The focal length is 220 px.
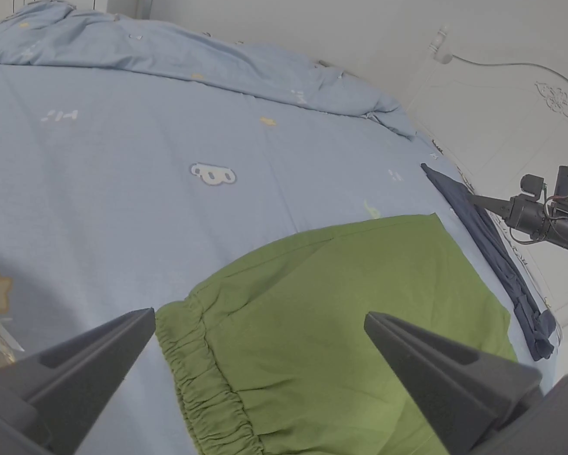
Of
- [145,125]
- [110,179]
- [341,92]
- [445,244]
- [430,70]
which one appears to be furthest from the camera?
[430,70]

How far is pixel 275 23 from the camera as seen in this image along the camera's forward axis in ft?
3.44

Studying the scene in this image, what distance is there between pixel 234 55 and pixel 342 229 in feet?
1.51

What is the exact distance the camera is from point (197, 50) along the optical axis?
0.38 meters

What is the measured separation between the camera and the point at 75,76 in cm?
23.2

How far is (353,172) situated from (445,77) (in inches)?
42.66

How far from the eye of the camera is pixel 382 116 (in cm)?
73.5

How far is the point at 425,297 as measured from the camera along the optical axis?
0.23 metres

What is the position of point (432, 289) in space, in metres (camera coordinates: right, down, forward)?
(0.181, 0.078, 0.247)

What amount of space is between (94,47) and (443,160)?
124.5 centimetres

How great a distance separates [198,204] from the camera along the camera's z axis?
0.20m

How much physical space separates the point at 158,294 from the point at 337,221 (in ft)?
0.70

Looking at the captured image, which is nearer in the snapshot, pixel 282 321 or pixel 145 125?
pixel 282 321

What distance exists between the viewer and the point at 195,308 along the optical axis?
0.14 m

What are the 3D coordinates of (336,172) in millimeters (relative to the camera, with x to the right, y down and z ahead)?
(86, -87, 355)

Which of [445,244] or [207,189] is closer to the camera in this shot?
[207,189]

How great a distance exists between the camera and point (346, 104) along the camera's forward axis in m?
0.58

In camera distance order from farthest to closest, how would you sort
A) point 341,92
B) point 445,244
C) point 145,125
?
point 341,92, point 445,244, point 145,125

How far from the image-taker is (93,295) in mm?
119

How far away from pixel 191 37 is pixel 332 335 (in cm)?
59.3

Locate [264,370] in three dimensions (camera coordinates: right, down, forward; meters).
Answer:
(-0.010, 0.089, 0.128)

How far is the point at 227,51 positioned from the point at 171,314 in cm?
53.8

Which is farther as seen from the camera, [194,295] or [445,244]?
[445,244]
